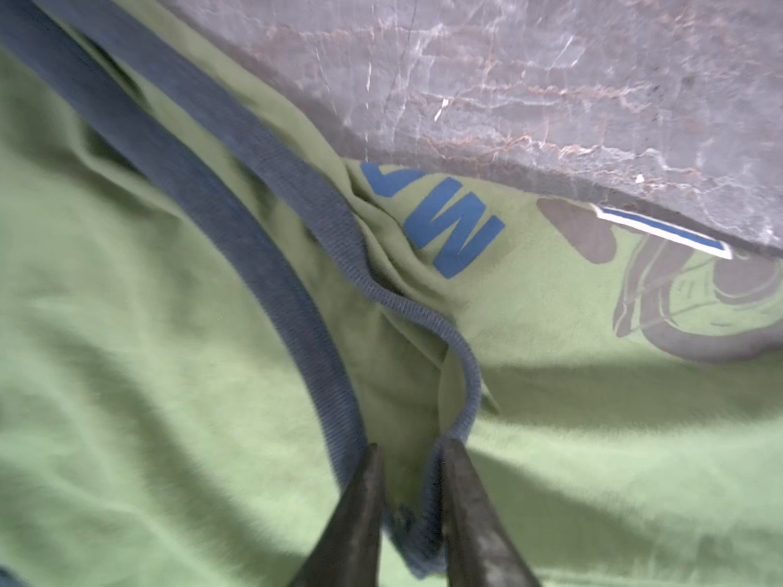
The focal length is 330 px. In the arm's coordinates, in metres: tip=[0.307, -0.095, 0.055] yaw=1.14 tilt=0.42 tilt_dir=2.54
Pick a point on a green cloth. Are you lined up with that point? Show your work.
Green cloth: at (134, 447)
Spot straight below the gripper: (409, 471)
Error right in the image ≈ -0.094 m
Error up in the image ≈ -0.004 m
Image right, in the arm's axes = (cos(yaw), sin(yaw)) = (cos(1.14), sin(1.14)) = (0.418, 0.909)
Image up, in the arm's axes = (-sin(yaw), cos(yaw)) = (-0.909, 0.418)
Move = error right × image right + error up × image up = -0.094 × (0.418, 0.909) + (-0.004) × (-0.909, 0.418) = (-0.036, -0.087) m
New position = tip + move = (0.307, -0.095) + (-0.036, -0.087) = (0.271, -0.182) m
Length of the move = √((-0.036)² + (-0.087)²) = 0.094 m
Lined up (within 0.02 m)? 0.094 ≥ 0.02, so no
